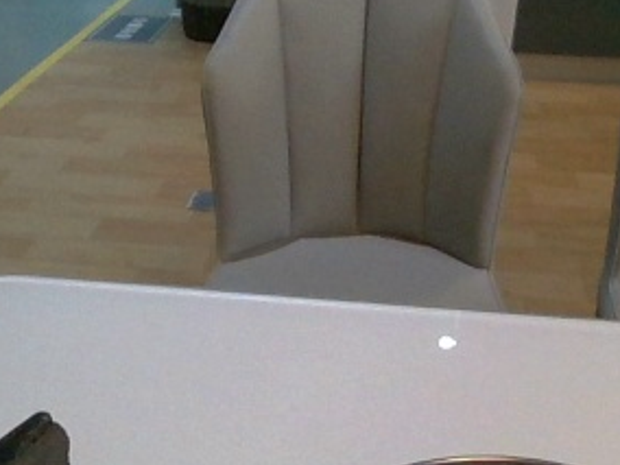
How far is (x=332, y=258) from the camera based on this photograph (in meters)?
1.419

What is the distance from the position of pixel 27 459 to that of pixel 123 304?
0.707 m

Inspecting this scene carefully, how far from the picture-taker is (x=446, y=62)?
4.341ft

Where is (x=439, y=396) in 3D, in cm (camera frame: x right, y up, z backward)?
(10.2, -12.8, -67.4)

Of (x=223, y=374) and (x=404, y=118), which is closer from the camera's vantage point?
(x=223, y=374)

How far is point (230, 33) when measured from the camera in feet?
4.269

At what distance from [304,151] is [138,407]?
821 mm

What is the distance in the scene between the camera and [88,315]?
0.768m

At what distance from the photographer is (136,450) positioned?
0.623m

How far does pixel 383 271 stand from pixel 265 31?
41.0cm

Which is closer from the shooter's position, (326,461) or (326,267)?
(326,461)

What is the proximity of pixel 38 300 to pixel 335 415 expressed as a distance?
0.304 metres

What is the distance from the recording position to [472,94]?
1.299 meters

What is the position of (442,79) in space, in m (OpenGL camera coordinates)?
(0.202, 0.232, -1.338)

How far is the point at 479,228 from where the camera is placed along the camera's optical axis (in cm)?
135.9

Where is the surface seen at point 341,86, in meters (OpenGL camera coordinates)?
(0.051, 0.230, -1.389)

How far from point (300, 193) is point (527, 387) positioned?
2.705 feet

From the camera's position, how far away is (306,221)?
1488 millimetres

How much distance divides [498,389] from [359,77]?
0.802 meters

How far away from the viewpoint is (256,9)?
1308 mm
